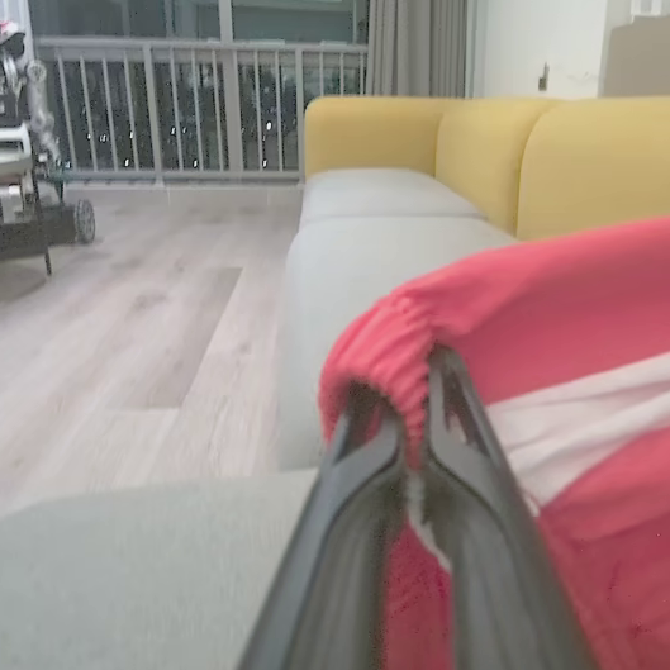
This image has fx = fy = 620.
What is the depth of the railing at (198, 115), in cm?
344.3
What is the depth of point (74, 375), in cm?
146.7
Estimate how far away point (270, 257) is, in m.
2.46
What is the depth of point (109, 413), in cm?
130.2
